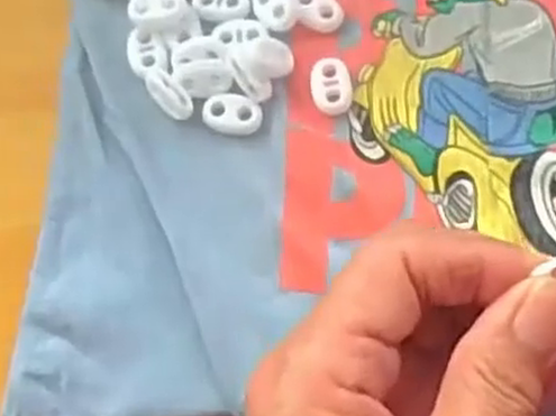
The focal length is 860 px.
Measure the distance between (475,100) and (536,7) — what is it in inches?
1.84

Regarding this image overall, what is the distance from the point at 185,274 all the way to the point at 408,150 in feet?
0.305

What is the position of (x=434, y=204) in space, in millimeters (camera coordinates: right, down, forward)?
(57, -1, 311)

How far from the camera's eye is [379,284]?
8.02 inches

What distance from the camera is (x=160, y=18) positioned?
0.331m

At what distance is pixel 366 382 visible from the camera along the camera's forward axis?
0.653ft

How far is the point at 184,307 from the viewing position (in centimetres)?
30.7

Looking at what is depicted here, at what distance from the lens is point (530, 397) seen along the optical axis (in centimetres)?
19.9

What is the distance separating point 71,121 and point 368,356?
0.179 metres

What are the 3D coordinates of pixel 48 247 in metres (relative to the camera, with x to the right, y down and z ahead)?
(-0.083, 0.014, 0.322)

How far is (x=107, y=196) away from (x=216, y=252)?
0.048m

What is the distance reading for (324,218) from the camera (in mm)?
310

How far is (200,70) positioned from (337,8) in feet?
0.192

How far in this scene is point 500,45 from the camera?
32.4 centimetres

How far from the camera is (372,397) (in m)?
0.199

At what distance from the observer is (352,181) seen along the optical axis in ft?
1.033

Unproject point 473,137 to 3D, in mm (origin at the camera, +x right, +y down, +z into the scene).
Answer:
(73, -26, 315)

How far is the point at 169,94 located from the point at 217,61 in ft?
0.073
